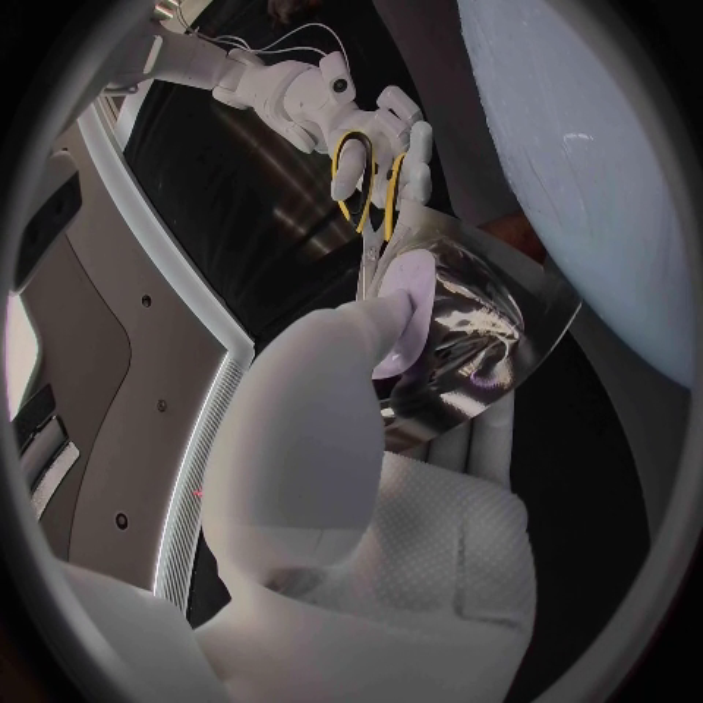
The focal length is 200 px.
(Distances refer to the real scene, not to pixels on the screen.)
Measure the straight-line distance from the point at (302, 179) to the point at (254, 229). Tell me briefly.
Estimated: 0.414 m.
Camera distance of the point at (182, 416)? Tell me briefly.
Maybe 1.003 m.
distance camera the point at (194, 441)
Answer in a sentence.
It's about 1.035 m away.
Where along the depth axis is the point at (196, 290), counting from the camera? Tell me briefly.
Roughly 1.212 m.
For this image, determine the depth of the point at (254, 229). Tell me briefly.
1.083 m from the camera.
